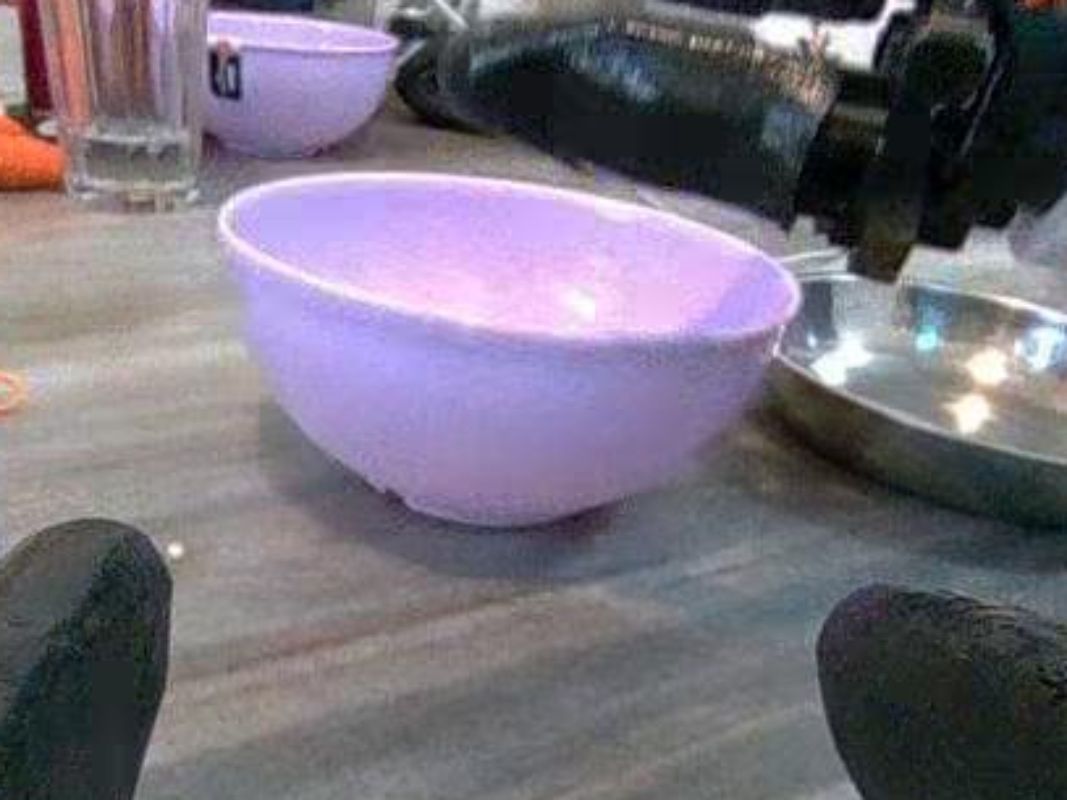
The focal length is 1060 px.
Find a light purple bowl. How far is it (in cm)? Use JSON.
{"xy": [491, 339], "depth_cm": 21.3}
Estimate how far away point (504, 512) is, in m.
0.26
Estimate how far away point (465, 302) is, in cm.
32.7
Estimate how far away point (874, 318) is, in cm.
37.0
